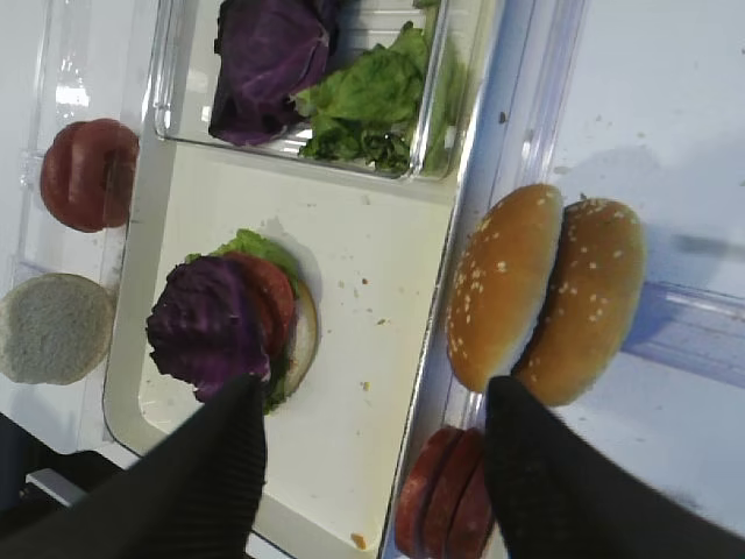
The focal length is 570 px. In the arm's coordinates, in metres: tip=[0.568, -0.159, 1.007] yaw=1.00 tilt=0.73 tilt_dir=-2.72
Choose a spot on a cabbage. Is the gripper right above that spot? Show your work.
Cabbage: at (203, 325)
Going straight down, the gripper lands at: (550, 353)
Error right in the image ~ -0.205 m
Error up in the image ~ -0.005 m (as if seen from straight overhead; perspective puts the point's pixel above the landing spot)
Image right, in the arm's axes = (cos(yaw), sin(yaw)) = (cos(1.00), sin(1.00)) = (0.540, 0.841)
Image up, in the arm's axes = (-sin(yaw), cos(yaw)) = (-0.841, 0.540)
Move = error right * image right + error up * image up = -0.205 * (0.540, 0.841) + (-0.005) * (-0.841, 0.540) = (-0.106, -0.175) m
Goal = tip + move = (0.568, -0.159) + (-0.106, -0.175) = (0.462, -0.334) m
Length of the move = sqrt((-0.106)**2 + (-0.175)**2) = 0.205 m
Lined up (within 0.02 m)? 0.205 >= 0.02, so no
